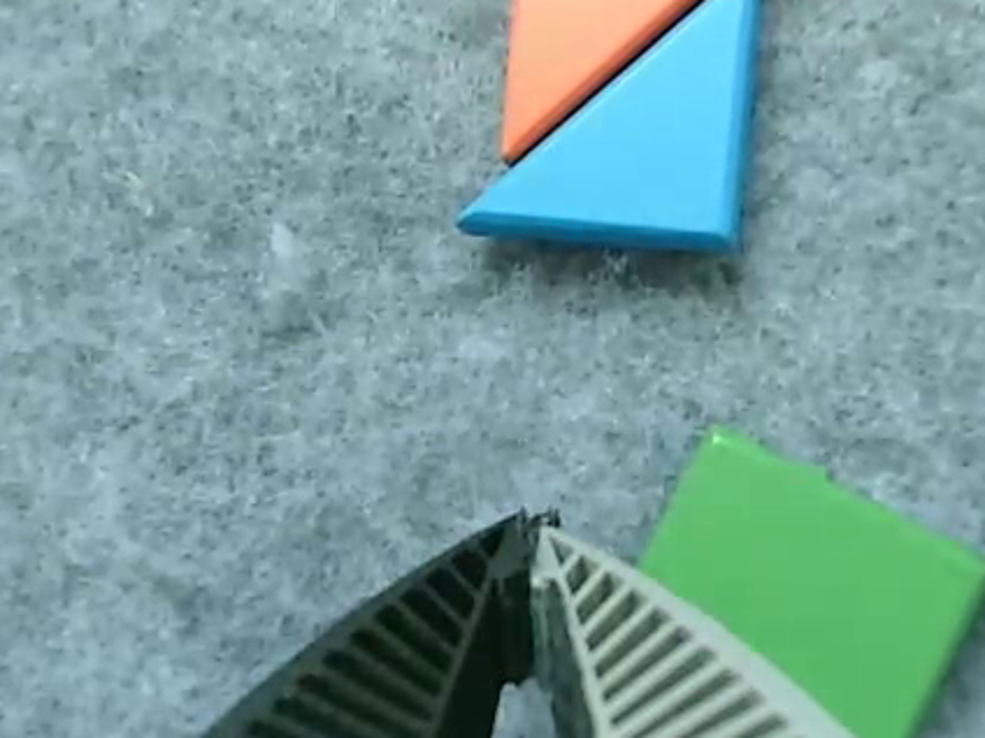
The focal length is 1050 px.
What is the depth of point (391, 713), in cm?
9.6
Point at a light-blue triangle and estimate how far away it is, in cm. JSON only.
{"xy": [640, 170], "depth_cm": 12.5}
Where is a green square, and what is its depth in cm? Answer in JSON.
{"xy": [856, 599], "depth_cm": 11.8}
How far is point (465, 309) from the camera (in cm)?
13.7
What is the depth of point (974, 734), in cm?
12.3
